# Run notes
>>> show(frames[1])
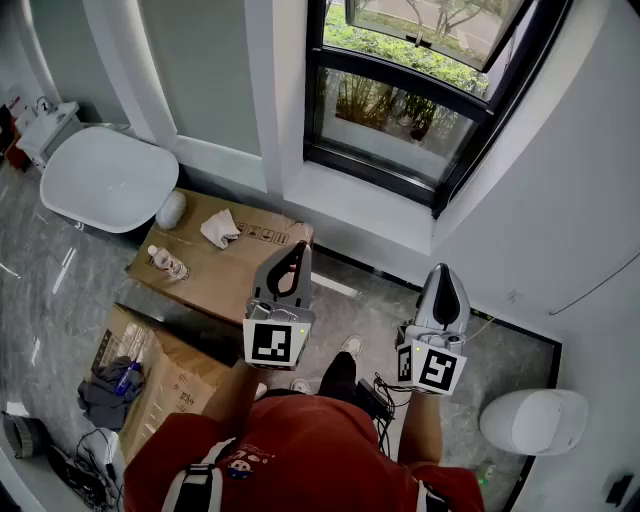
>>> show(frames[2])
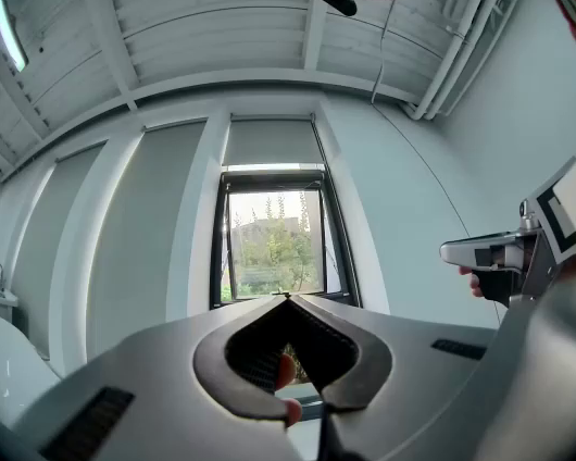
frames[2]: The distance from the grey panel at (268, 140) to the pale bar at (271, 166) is twenty-six centimetres.
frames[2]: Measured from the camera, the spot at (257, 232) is one hundred fifteen centimetres away.
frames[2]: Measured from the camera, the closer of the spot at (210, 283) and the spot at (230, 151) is the spot at (210, 283).
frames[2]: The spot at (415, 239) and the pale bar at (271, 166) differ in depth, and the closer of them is the spot at (415, 239).
